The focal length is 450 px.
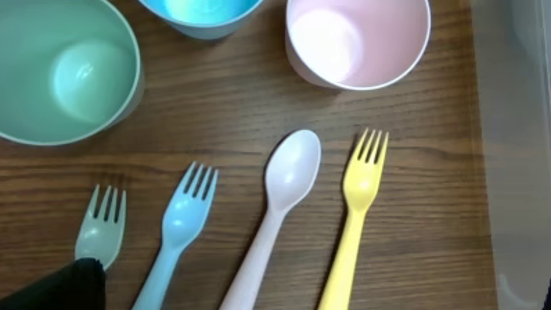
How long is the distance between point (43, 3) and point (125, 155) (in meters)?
0.10

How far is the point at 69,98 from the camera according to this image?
0.29 m

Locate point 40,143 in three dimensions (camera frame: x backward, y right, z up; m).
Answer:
(-0.214, -0.104, 0.006)

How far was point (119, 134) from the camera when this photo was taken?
0.30m

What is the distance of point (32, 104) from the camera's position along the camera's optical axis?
25.8 cm

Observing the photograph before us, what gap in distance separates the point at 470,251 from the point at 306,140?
151 mm

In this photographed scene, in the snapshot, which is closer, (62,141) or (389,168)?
(62,141)

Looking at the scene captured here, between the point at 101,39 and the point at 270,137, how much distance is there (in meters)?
0.12

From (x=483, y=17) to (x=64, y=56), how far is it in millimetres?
275

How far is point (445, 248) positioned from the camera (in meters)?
0.32

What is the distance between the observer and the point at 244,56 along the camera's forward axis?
302mm

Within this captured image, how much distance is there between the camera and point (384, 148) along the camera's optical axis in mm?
309

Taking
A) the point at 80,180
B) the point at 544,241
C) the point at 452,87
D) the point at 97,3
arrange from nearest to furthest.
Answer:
the point at 97,3
the point at 544,241
the point at 80,180
the point at 452,87

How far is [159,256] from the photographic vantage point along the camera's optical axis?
0.29m

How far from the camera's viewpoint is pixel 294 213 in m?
0.31

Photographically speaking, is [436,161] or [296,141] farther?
[436,161]

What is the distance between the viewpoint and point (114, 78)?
290 millimetres

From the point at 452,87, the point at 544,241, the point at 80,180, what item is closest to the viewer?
the point at 544,241

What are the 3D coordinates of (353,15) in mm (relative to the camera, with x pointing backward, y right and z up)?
(-293, 53, 94)

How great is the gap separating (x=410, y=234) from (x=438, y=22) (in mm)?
156

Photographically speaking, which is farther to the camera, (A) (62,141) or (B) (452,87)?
(B) (452,87)

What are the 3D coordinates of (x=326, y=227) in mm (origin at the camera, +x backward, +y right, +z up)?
(-314, 36, -50)

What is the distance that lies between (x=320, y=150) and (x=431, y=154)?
85 mm
